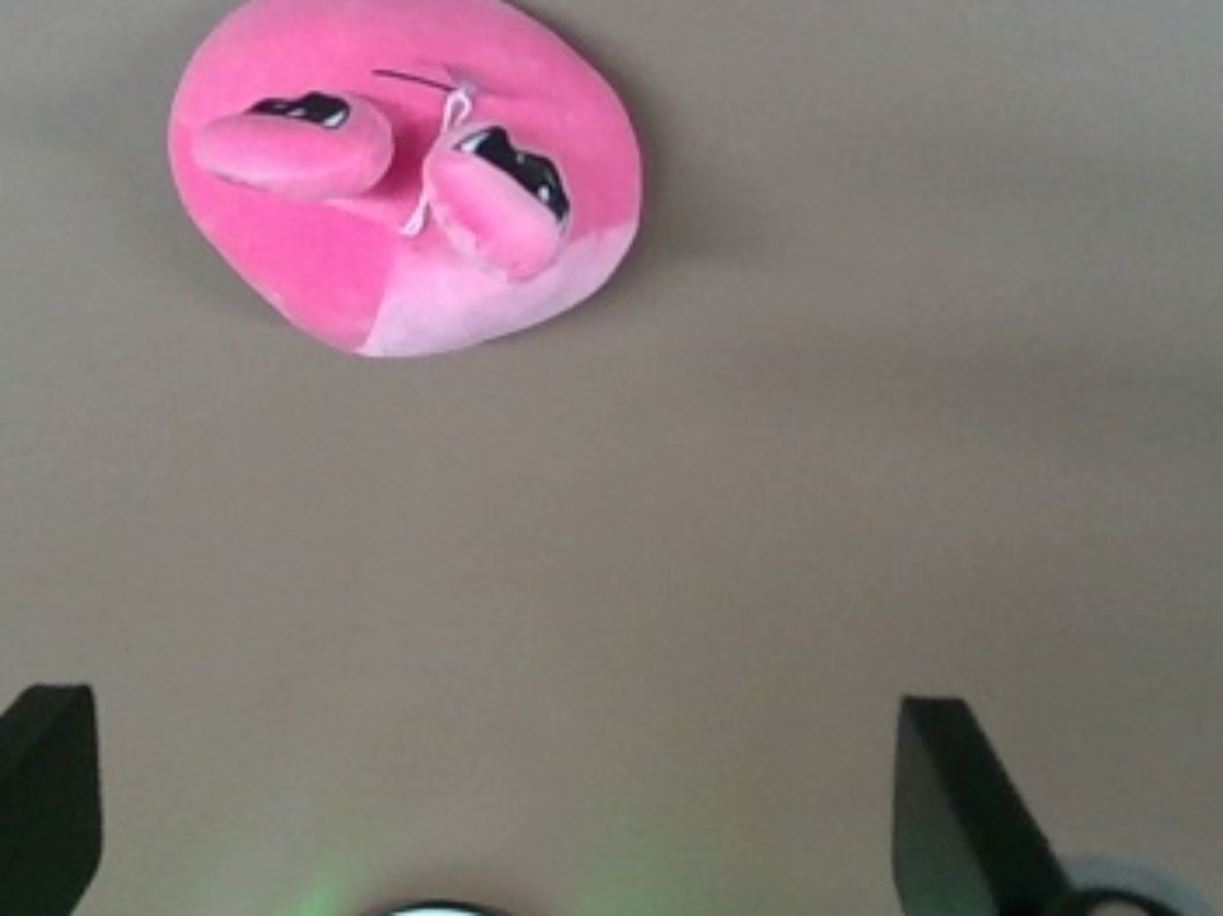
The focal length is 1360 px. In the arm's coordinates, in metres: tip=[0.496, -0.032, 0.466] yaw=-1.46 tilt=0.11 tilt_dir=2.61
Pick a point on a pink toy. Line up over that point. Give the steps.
Pink toy: at (400, 152)
Where the gripper would land: (625, 252)
Offset right in the picture ≈ -0.071 m
Offset up in the picture ≈ 0.049 m
Picture right, in the arm's axes = (cos(yaw), sin(yaw)) = (cos(-1.46), sin(-1.46)) = (0.111, -0.994)
Picture up, in the arm's axes = (-sin(yaw), cos(yaw)) = (0.994, 0.111)
Move = offset right × picture right + offset up × picture up = -0.071 × (0.111, -0.994) + 0.049 × (0.994, 0.111) = (0.041, 0.076) m
New position = tip + move = (0.496, -0.032) + (0.041, 0.076) = (0.537, 0.044) m
Length of the move = √(0.041² + 0.076²) = 0.086 m
Lined up already (within 0.02 m)? 0.086 ≥ 0.02, so no
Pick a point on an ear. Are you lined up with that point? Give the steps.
Ear: at (305, 148)
Where the gripper would land: (625, 252)
Offset right in the picture ≈ -0.094 m
Offset up in the picture ≈ 0.054 m
Picture right, in the arm's axes = (cos(yaw), sin(yaw)) = (cos(-1.46), sin(-1.46)) = (0.111, -0.994)
Picture up, in the arm's axes = (-sin(yaw), cos(yaw)) = (0.994, 0.111)
Move = offset right × picture right + offset up × picture up = -0.094 × (0.111, -0.994) + 0.054 × (0.994, 0.111) = (0.043, 0.099) m
New position = tip + move = (0.496, -0.032) + (0.043, 0.099) = (0.539, 0.067) m
Length of the move = √(0.043² + 0.099²) = 0.108 m
Lined up (within 0.02 m)? 0.108 ≥ 0.02, so no
